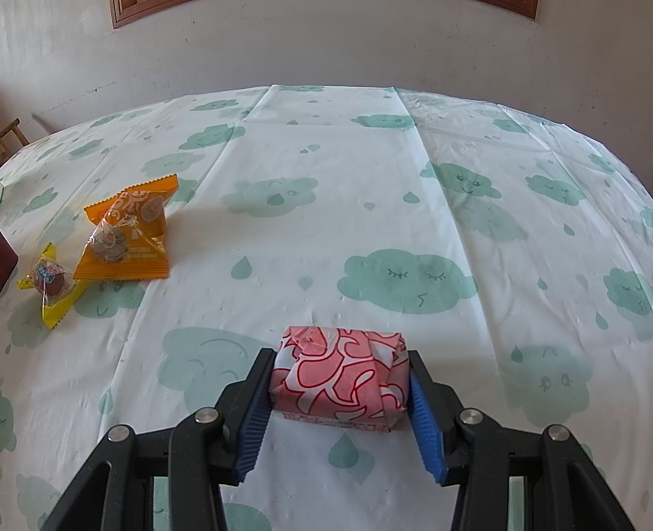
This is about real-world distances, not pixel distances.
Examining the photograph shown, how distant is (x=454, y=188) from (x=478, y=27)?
0.967 meters

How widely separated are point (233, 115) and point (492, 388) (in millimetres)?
356

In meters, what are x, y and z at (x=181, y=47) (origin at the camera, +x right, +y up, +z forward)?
(-0.534, 0.793, 0.823)

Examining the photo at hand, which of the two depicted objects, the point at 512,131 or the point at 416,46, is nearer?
the point at 512,131

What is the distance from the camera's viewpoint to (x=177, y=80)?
919mm

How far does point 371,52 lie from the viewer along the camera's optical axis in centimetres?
83.3

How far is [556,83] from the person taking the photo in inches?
29.98

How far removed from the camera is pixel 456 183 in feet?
0.710

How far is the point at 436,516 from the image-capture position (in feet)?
0.264

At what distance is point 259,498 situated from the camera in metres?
0.088

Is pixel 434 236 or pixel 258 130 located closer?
pixel 434 236

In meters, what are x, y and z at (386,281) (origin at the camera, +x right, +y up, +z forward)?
(0.031, -0.008, 0.155)

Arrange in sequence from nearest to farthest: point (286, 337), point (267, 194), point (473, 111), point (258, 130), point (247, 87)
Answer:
point (286, 337) < point (267, 194) < point (258, 130) < point (473, 111) < point (247, 87)

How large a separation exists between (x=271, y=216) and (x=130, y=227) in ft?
0.292

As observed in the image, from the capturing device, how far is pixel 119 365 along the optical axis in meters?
0.122

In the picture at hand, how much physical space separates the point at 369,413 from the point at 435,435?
28mm

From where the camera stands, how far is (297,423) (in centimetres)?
10.9

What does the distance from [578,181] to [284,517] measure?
0.370 meters

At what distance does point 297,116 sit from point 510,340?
28.9cm

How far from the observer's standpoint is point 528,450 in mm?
59

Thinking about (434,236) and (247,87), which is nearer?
(434,236)

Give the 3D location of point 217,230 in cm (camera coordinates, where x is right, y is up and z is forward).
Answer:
(-6.8, 2.2, 18.3)

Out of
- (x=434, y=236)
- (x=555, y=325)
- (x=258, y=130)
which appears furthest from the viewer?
(x=258, y=130)
